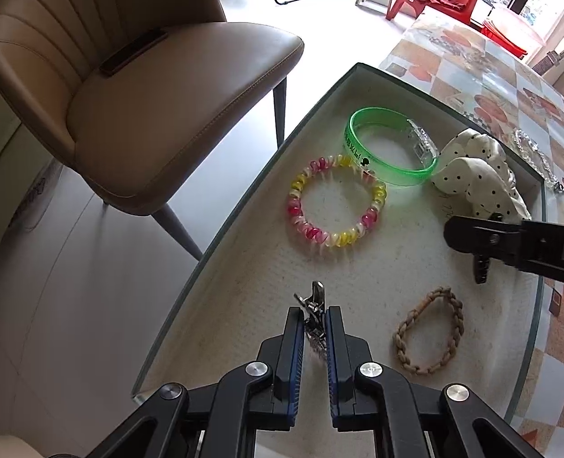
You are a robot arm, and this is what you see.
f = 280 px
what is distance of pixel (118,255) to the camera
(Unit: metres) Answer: 0.759 m
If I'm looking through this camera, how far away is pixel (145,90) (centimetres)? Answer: 41.1 cm
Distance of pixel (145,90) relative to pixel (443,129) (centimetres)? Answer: 46.5 cm
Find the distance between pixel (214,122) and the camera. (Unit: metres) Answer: 0.393 m
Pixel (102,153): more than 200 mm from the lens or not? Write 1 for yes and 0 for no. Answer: 1
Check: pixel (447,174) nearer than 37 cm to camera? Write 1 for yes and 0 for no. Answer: 1
